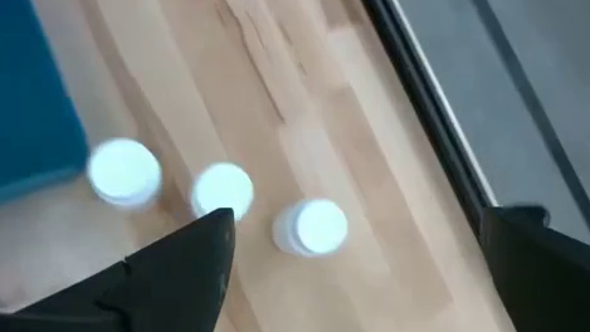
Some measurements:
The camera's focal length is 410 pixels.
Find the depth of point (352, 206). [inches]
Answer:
About 14.3 inches.
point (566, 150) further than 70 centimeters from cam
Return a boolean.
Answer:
True
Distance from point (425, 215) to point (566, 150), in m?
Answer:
About 1.598 meters.
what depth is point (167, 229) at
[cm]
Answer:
About 31.9 centimeters.
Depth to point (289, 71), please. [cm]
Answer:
About 37.2 centimeters.
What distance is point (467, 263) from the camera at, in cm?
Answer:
About 38.6 centimeters.
